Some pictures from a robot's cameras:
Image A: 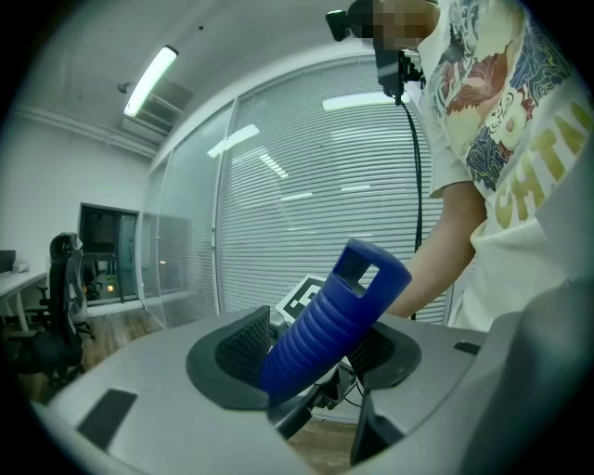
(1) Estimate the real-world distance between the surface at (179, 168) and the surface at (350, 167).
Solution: 188.4 centimetres
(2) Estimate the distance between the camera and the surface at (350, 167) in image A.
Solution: 61.7 centimetres
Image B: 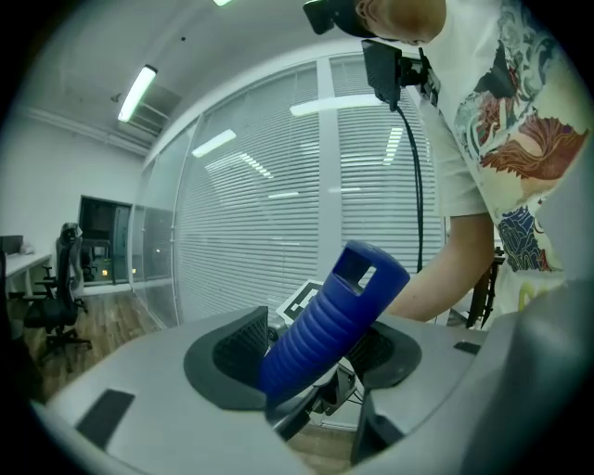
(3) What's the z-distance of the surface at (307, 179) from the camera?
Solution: 65.3 centimetres
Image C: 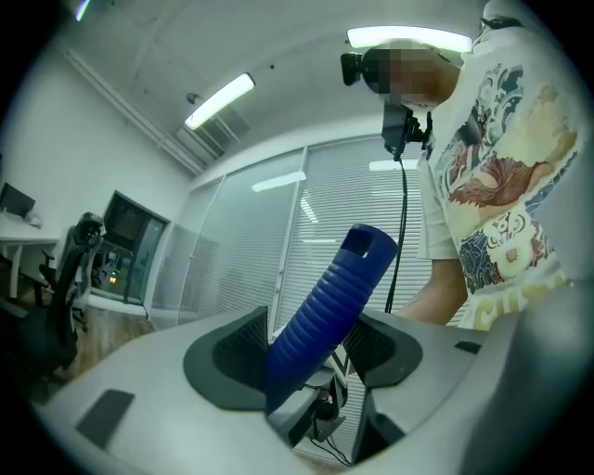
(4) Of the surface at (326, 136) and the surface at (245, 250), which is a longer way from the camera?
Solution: the surface at (326, 136)
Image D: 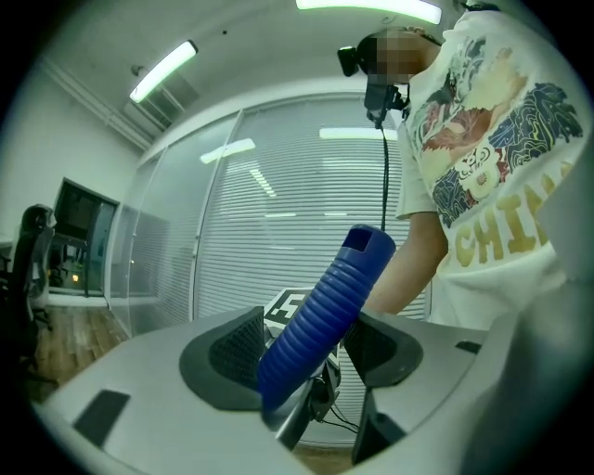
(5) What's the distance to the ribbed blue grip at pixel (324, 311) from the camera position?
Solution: 6.7 centimetres
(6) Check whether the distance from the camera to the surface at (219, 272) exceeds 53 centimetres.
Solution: yes
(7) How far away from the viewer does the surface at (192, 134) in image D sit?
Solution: 126.9 centimetres
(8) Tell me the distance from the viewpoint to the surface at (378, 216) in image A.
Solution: 56.3 centimetres
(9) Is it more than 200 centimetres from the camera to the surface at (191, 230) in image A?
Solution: no
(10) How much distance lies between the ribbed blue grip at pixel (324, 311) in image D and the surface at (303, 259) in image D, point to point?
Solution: 60.7 centimetres
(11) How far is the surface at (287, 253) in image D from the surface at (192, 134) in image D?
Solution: 198.9 centimetres
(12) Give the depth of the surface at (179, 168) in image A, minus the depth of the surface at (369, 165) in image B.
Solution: 72.0 centimetres
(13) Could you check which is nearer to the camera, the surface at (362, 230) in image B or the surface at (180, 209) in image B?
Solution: the surface at (362, 230) in image B
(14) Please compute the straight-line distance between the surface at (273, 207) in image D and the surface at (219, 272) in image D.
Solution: 49.7 centimetres
